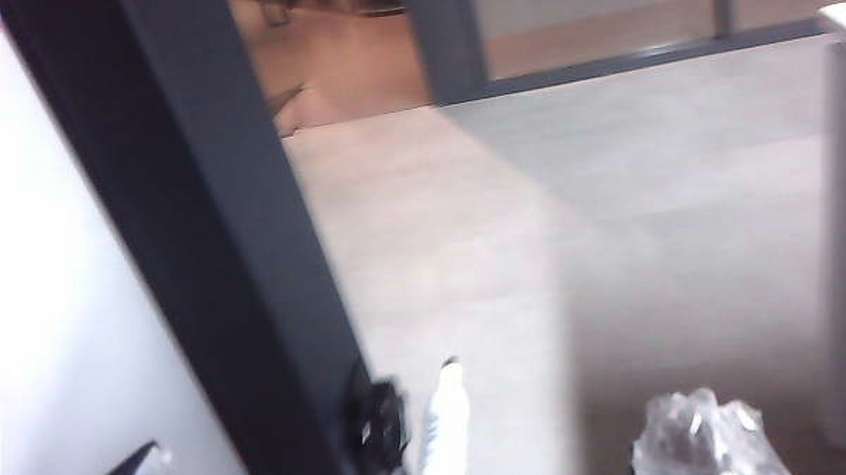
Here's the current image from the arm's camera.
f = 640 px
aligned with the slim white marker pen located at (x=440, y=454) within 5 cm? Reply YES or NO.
NO

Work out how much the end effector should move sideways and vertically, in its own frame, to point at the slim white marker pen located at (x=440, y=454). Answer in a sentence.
To line the gripper up with the slim white marker pen located at (x=440, y=454) in its own frame, it should move 0.1 cm to the right and 10.9 cm down.

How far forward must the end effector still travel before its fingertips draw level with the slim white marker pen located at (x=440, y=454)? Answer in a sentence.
Along where the gripper points, the separation between its tips and the slim white marker pen located at (x=440, y=454) is 8.0 cm.

